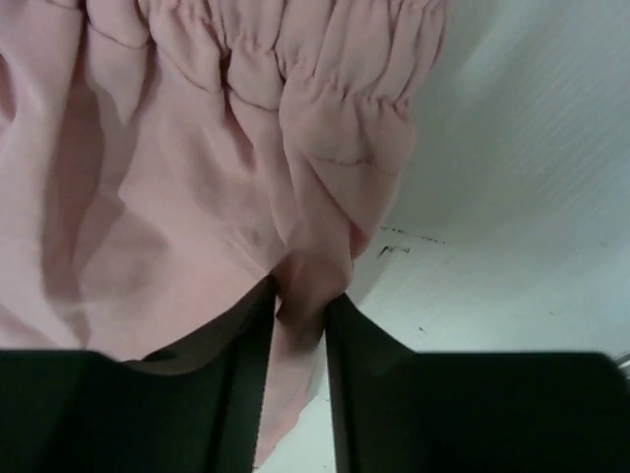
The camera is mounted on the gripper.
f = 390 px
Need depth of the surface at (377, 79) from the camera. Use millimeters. Its depth is about 117 millimeters.
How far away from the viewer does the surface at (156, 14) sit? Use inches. Roughly 4.5 inches from the viewpoint.
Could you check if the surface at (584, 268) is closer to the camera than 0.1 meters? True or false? False
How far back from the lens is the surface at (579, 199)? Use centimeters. 14.4 centimeters, roughly.
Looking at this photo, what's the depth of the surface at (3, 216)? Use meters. 0.143 meters or so.
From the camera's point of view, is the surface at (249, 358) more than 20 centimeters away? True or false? False
